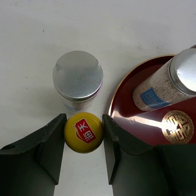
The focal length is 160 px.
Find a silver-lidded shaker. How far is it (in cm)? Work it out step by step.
Position in the image: (78, 77)
Endpoints: (63, 55), (93, 98)
Size in pixels = √((93 − 63)² + (98 − 55)²) = 52 px
Real size ≈ 6.0 cm
Depth = focal length × real size / size in pixels = 160 × 6.0 / 52 = 18.5 cm
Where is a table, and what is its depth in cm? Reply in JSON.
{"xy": [7, 49], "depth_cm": 33.5}
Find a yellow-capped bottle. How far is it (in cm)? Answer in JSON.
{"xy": [83, 133], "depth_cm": 12.4}
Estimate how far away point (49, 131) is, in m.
0.10
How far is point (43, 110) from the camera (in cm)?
31.5
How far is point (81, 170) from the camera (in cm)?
29.8
